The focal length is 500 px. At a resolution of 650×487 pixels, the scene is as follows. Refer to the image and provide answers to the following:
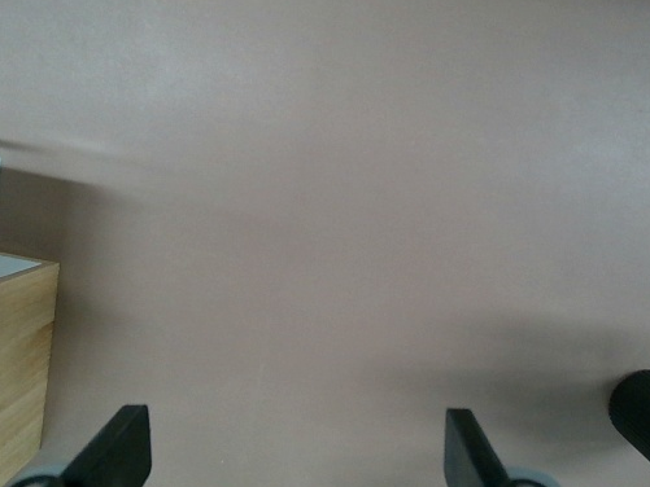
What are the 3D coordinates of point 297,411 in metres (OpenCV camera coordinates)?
(-0.034, 0.213, 0.639)

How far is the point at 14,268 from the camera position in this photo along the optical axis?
0.570 m

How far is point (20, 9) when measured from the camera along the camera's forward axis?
570mm

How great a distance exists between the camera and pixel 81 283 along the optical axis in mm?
622

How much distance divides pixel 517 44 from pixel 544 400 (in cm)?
43.2

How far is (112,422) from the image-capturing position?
0.137 meters

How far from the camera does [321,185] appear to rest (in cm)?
59.0

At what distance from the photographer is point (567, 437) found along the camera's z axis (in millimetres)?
630

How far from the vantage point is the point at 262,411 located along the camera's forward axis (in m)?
0.641

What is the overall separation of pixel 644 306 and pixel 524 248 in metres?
0.166

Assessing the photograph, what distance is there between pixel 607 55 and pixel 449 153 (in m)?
0.208

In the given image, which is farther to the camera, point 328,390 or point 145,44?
point 328,390

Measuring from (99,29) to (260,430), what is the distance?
0.521 meters

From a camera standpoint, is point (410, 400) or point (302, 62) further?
point (410, 400)

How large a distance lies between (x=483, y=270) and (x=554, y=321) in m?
0.111

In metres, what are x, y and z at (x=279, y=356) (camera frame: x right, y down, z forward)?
(-0.056, 0.141, 0.628)

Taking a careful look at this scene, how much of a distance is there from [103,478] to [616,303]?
62.9 centimetres

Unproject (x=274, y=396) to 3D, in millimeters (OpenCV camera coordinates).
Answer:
(-63, 194, 637)

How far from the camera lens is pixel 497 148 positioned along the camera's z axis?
0.575 m

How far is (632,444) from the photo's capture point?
575 mm

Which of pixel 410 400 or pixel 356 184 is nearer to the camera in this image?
pixel 356 184
